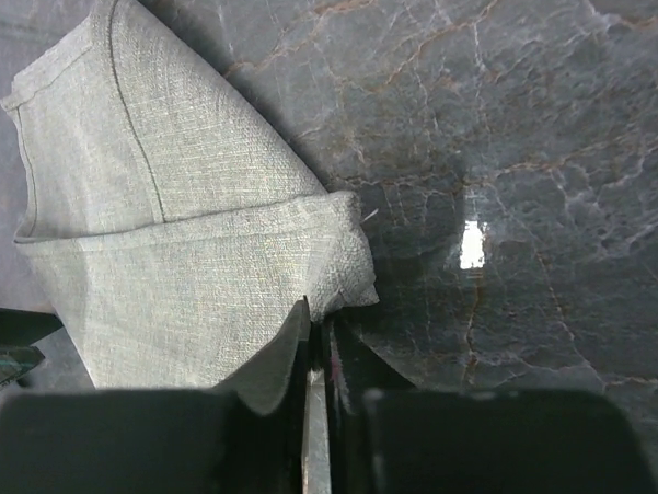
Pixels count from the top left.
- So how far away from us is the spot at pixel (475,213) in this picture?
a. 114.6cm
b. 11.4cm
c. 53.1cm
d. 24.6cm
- b. 11.4cm
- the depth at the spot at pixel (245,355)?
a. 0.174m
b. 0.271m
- a. 0.174m
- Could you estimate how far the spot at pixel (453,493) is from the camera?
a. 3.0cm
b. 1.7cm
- a. 3.0cm
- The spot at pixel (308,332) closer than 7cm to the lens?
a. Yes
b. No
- b. No
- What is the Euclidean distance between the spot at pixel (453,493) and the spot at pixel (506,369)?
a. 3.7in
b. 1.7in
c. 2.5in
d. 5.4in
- a. 3.7in
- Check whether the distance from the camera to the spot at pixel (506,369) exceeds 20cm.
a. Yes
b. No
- b. No
